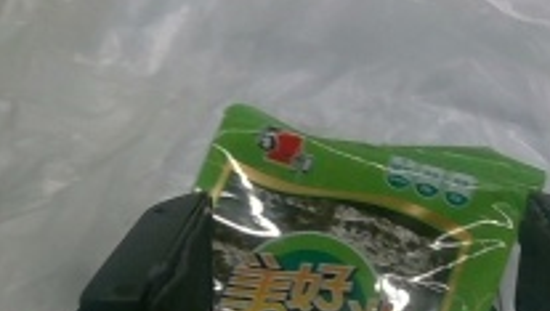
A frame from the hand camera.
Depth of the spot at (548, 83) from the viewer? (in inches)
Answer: The spot at (548, 83) appears at a camera distance of 7.9 in.
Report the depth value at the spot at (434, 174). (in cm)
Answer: The spot at (434, 174) appears at a camera distance of 18.4 cm.
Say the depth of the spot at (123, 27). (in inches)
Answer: From the viewpoint of this photo, the spot at (123, 27) is 8.6 in away.
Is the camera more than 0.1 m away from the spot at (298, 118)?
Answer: Yes.
